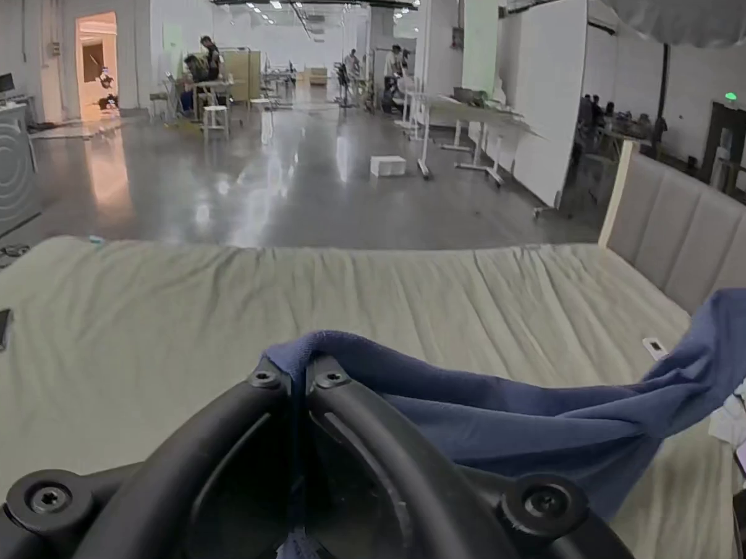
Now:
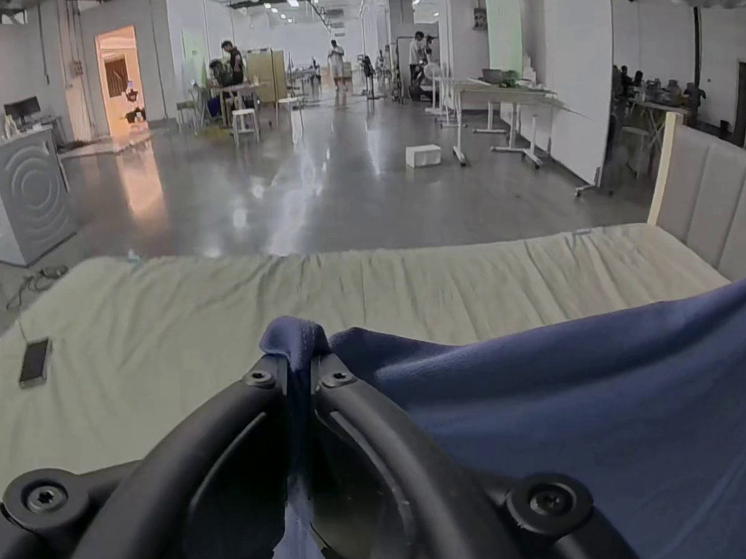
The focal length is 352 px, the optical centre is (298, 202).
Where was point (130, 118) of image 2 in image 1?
[102, 104]
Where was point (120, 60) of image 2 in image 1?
[98, 45]
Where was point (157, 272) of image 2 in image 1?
[119, 254]
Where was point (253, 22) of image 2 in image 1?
[234, 20]
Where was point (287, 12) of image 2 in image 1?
[269, 13]
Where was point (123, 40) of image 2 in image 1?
[104, 25]
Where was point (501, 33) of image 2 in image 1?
[476, 53]
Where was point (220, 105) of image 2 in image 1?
[193, 100]
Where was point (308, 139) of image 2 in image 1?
[277, 141]
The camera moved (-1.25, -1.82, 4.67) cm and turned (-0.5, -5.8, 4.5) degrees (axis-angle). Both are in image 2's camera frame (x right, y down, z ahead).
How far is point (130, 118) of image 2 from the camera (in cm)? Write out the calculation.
Same point in image 1: (102, 104)
Lens distortion: too large to triangulate
Depth ≈ 678.4 cm
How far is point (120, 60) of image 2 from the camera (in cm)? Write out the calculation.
Same point in image 1: (98, 45)
Lens distortion: too large to triangulate
Depth ≈ 653.8 cm
